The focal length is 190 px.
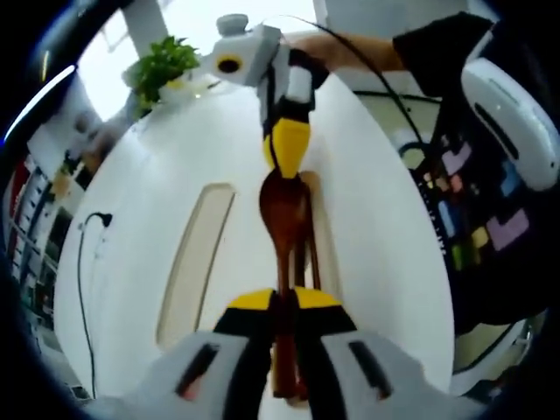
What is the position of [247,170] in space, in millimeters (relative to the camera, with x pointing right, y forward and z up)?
(-55, 259, 55)

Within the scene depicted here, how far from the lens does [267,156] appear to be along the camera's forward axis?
0.556 feet

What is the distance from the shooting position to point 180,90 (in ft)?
1.771

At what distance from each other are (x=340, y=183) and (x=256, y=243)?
121mm

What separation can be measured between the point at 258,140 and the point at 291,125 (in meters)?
0.186

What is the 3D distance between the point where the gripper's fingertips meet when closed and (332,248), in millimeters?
69

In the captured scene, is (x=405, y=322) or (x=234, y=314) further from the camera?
(x=405, y=322)

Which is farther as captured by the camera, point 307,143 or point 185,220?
point 185,220

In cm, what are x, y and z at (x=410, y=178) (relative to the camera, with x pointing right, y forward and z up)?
(16.5, 19.8, 3.8)

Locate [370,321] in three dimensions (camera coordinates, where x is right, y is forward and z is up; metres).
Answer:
(0.074, 0.124, -0.099)

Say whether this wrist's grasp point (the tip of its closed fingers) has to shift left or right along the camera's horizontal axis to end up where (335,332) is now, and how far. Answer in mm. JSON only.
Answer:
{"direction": "right", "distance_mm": 22}

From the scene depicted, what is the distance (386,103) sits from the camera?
1598 millimetres

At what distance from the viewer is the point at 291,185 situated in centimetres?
15.6

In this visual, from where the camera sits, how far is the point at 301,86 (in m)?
0.122

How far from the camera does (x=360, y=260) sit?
159mm

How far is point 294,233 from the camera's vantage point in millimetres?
147

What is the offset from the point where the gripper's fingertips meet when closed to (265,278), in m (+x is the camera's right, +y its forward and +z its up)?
(-0.016, 0.042, -0.017)

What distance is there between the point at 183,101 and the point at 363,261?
0.823 metres

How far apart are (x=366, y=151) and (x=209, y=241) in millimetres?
242

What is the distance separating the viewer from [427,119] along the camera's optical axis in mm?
1356

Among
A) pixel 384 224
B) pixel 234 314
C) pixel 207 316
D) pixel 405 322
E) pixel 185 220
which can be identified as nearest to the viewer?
pixel 234 314

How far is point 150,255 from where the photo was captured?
0.204 metres

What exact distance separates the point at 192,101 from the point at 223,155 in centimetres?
54.0

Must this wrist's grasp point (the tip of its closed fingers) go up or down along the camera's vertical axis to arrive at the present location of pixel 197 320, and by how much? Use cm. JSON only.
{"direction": "down", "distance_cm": 6.7}

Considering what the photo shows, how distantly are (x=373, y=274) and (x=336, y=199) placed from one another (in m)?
0.093

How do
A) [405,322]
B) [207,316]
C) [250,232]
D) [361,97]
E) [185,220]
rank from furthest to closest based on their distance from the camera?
[361,97], [185,220], [250,232], [207,316], [405,322]
